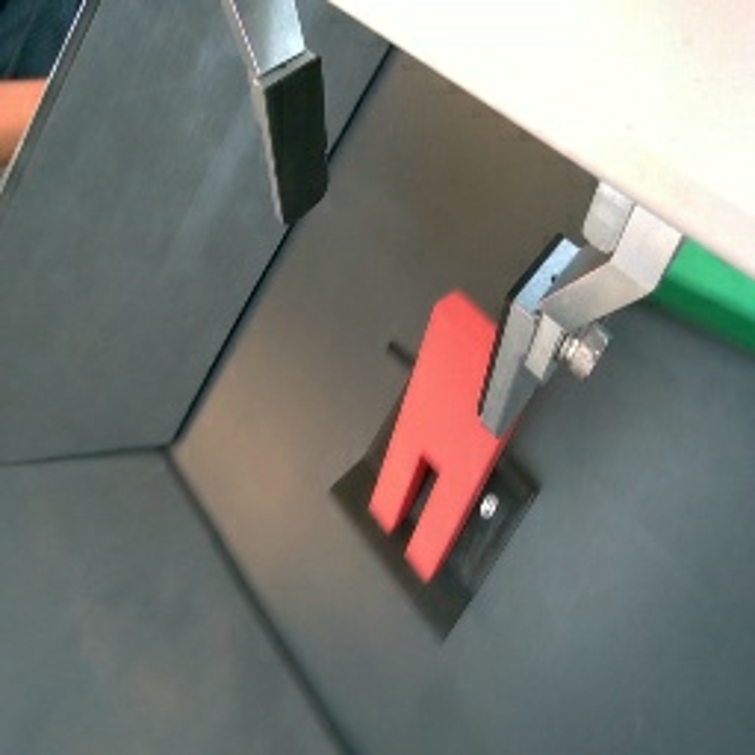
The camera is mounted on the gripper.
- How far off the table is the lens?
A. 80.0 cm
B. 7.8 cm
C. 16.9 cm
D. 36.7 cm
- D.
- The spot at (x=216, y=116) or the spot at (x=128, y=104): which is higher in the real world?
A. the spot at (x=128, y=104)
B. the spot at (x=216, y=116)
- A.
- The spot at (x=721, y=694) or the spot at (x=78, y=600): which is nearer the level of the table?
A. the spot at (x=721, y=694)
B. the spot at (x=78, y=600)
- A.
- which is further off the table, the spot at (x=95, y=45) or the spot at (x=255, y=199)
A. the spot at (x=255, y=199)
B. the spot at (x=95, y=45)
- B.
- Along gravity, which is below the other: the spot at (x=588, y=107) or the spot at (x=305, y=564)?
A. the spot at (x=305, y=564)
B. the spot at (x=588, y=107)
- A.
